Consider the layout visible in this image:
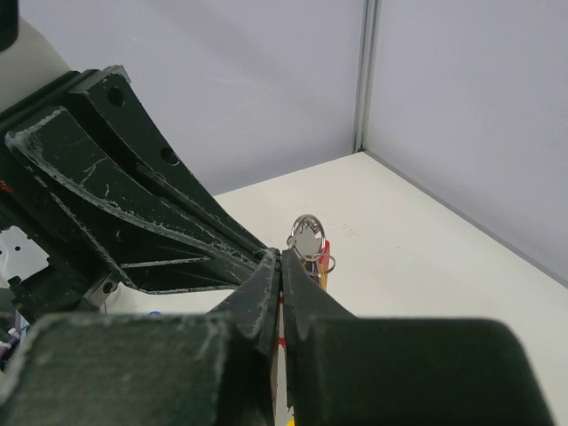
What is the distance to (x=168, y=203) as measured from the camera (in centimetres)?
15.1

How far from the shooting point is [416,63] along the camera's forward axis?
749 mm

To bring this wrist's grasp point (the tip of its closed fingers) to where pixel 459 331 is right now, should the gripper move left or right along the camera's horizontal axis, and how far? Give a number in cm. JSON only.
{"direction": "right", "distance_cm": 1.8}

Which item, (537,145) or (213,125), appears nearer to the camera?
(537,145)

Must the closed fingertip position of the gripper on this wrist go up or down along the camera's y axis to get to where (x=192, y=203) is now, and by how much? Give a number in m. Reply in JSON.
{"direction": "up", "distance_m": 0.023}

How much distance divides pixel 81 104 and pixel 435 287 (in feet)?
1.924

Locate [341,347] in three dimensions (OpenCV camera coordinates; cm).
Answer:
(0.5, 1.2, 3.2)

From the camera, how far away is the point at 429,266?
0.625m

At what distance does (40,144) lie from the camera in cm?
11.9

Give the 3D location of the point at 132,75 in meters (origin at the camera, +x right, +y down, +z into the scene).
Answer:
(-0.296, -0.271, 0.665)

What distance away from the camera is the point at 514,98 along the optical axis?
58.8 centimetres

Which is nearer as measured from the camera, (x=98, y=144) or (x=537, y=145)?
(x=98, y=144)

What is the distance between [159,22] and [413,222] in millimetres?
632

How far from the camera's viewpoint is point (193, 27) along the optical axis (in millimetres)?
665

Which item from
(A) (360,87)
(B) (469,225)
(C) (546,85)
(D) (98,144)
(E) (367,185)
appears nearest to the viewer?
(D) (98,144)

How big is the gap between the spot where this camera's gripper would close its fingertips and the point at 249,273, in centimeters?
2.5

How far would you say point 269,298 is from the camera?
9.1 centimetres

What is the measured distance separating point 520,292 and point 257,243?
58.5 cm

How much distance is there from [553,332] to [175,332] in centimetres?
65.1

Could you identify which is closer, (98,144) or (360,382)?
(360,382)

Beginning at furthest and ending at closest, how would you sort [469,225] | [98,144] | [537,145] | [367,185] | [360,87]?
[360,87] → [367,185] → [469,225] → [537,145] → [98,144]

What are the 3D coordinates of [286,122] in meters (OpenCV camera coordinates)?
(0.002, -0.237, 0.877)

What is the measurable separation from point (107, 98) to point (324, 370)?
0.477 ft

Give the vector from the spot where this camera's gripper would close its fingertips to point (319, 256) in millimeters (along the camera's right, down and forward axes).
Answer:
(19, 4, 35)

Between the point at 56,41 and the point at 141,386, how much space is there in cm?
73.9

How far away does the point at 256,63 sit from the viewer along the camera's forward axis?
760mm

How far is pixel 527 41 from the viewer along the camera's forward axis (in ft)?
1.783
